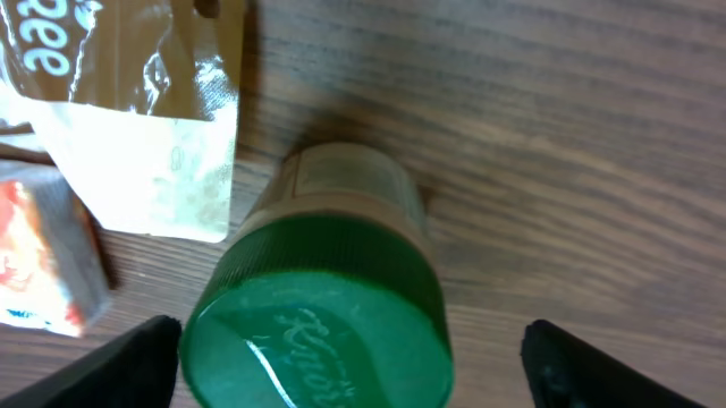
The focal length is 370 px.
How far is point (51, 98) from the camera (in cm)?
10.8
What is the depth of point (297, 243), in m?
0.083
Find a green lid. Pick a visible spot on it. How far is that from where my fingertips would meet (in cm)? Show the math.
Where the fingertips would meet: at (358, 337), depth ≈ 9.5 cm
Green lid: at (315, 330), depth ≈ 7.7 cm
Ahead = object depth - fingertip depth = 7.7 - 9.5 = -1.8 cm
Right of the fingertips ≈ -0.9 cm
Down from the fingertips ≈ -0.8 cm
Straight-line distance = √(ahead² + right² + down²) = √((-1.8)² + (-0.9)² + (-0.8)²) = 2.2 cm
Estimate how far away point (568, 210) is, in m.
0.157
